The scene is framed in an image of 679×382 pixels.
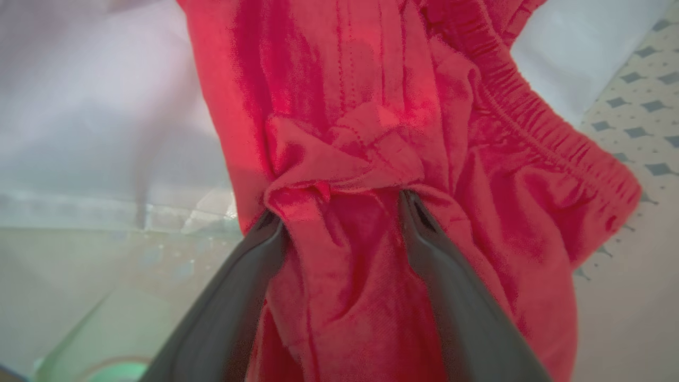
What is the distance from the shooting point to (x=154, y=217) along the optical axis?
0.185m

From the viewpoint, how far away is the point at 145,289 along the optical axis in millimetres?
182

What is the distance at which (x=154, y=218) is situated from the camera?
18.6cm

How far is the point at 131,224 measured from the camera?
0.591ft
